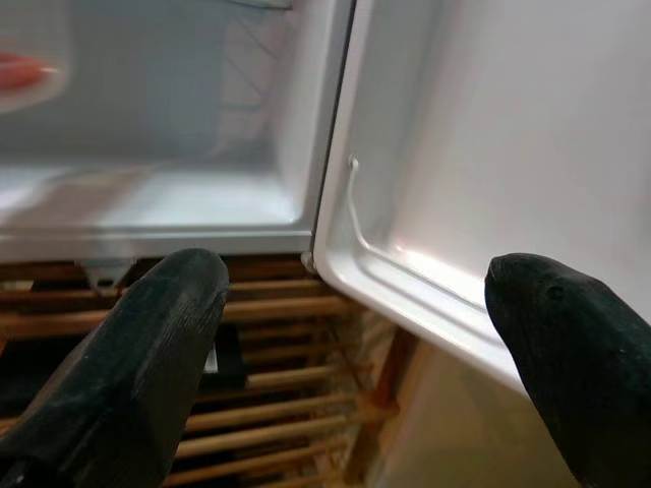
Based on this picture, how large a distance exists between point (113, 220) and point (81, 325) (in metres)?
0.084

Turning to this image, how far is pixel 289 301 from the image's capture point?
358 mm

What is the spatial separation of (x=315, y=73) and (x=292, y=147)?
8.1 centimetres

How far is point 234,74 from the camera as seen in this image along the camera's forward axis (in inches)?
18.55

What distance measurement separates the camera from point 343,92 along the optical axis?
241 mm

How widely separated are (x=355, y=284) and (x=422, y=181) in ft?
0.270

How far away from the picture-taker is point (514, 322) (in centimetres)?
8.9

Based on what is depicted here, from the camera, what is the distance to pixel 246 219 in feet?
1.175

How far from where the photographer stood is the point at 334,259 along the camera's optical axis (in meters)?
0.271

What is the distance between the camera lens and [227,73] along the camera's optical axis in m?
0.470

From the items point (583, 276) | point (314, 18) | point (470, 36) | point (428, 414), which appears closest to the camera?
point (583, 276)

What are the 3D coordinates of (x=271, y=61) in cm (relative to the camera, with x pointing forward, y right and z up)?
(43.6, -5.9, 18.8)

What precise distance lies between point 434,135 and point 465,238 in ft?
0.227

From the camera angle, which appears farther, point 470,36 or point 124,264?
point 124,264

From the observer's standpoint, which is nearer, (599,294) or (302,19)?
(599,294)

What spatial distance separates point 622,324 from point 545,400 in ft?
0.076

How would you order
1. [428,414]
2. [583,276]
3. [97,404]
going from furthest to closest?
[428,414] → [583,276] → [97,404]

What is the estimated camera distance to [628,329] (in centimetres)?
6.4

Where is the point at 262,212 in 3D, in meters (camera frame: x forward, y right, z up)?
(0.367, -0.057, 0.022)

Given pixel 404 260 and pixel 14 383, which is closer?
pixel 404 260

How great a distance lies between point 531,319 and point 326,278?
200 mm

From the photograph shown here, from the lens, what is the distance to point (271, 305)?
0.350 m

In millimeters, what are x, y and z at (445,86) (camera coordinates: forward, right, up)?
(250, 73, 92)
